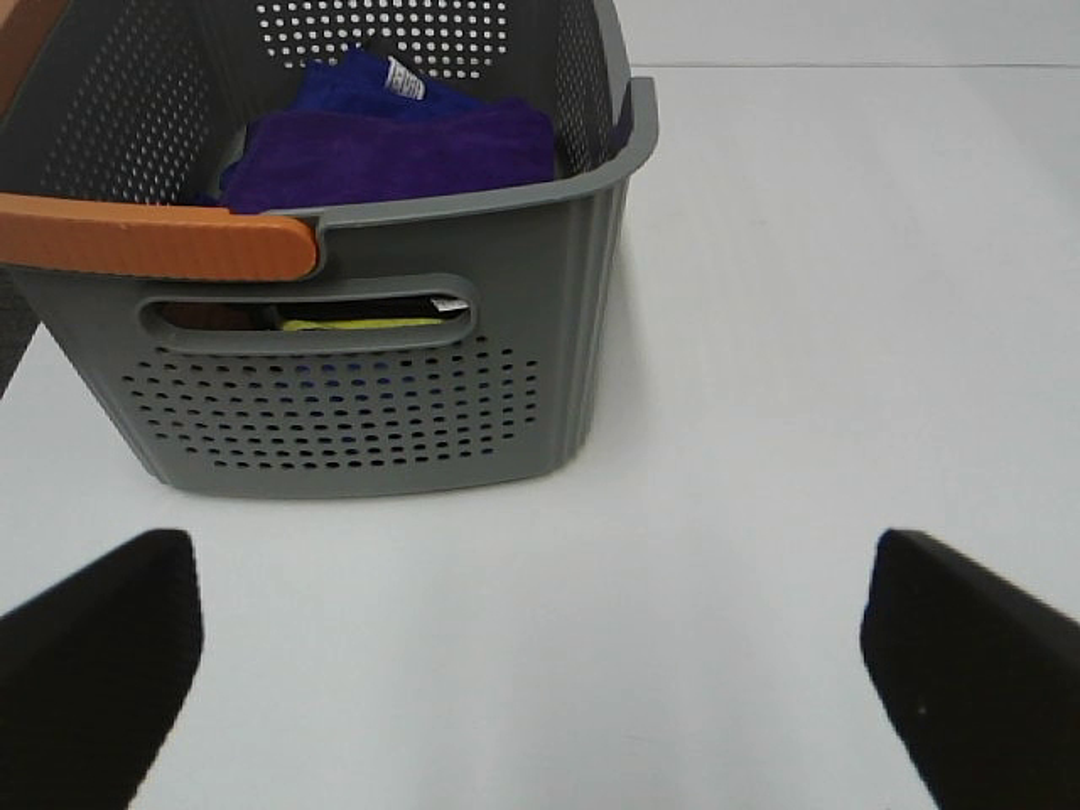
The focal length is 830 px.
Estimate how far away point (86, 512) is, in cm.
40.5
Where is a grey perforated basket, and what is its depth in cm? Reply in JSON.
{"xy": [373, 361], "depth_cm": 32.4}
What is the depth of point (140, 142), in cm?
44.7
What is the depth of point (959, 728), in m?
0.10
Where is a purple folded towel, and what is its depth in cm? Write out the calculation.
Position in the image: (397, 151)
Opposite edges: (237, 165), (552, 136)
Span in pixels = √((552 − 237)² + (165 − 136)²) = 316 px
Real span ≈ 18.6 cm
Depth = focal length × real span / span in pixels = 830 × 18.6 / 316 = 48.9 cm
